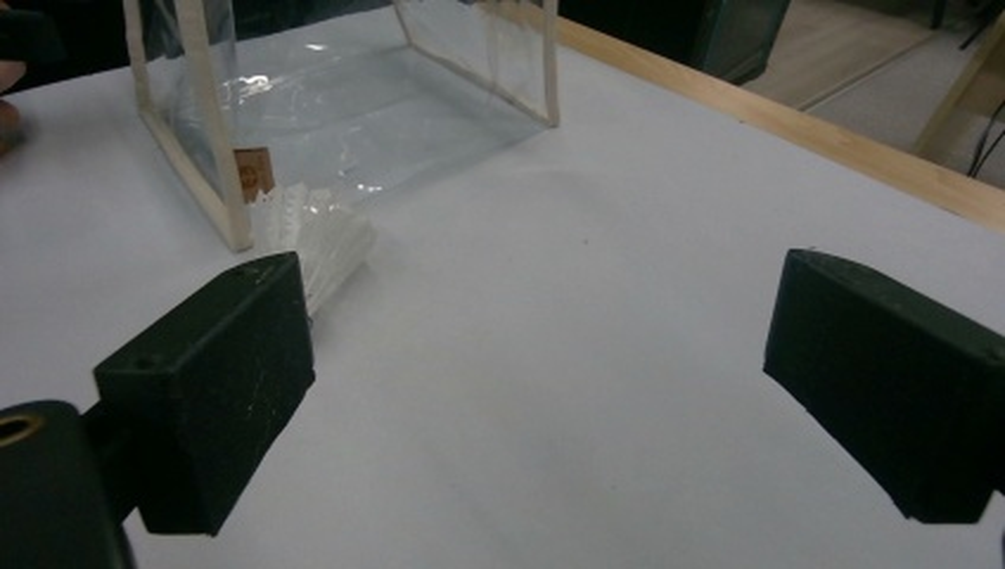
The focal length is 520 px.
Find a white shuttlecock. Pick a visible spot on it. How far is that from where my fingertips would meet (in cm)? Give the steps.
Where the fingertips would meet: pixel (542, 324), depth ≈ 11.2 cm
White shuttlecock: pixel (302, 221), depth ≈ 25.0 cm
Ahead = object depth - fingertip depth = 25.0 - 11.2 = 13.8 cm
Right of the fingertips ≈ -10.6 cm
Down from the fingertips ≈ -4.0 cm
Total distance = √(ahead² + right² + down²) = √(13.8² + (-10.6)² + (-4.0)²) = 17.9 cm
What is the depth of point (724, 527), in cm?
19.5
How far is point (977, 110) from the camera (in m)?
1.106
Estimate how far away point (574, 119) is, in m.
0.411
